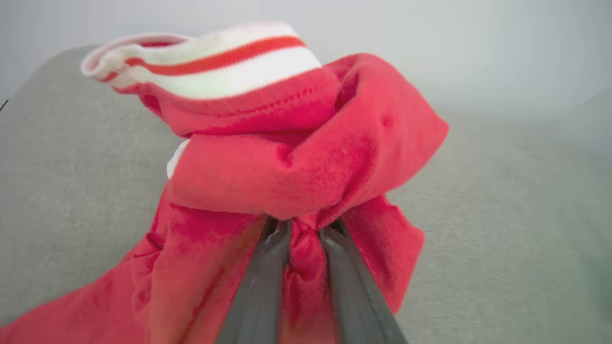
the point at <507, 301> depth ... 21.4 cm.
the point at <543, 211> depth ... 29.1 cm.
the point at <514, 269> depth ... 23.3 cm.
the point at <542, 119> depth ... 56.2 cm.
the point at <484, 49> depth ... 39.9 cm.
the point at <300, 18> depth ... 34.6 cm.
